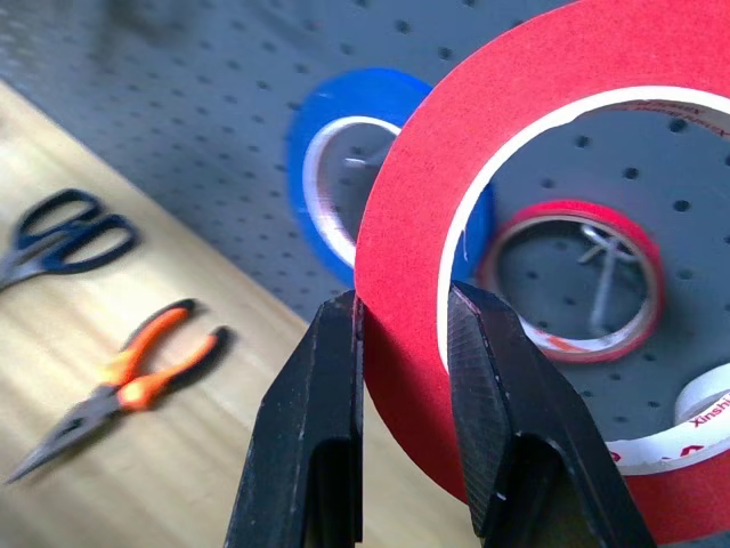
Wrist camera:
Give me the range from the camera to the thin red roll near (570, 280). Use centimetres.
23.2 cm
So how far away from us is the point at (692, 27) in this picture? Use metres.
0.083 m
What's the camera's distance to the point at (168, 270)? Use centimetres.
38.2 cm
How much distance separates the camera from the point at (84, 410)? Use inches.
11.5 in
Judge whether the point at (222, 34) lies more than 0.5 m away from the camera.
No
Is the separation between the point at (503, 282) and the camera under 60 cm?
Yes
